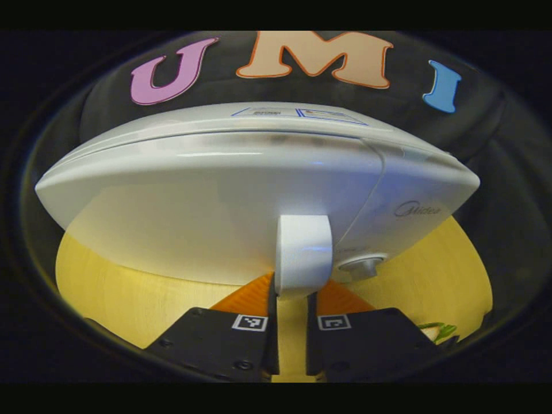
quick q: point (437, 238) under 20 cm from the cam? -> nope
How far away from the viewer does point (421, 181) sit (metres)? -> It's 0.07 m away.
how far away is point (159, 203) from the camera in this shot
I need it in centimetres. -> That's 9 cm.
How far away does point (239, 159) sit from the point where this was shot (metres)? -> 0.07 m or so.
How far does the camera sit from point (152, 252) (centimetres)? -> 14 cm, roughly.
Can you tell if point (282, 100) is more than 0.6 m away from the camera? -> nope
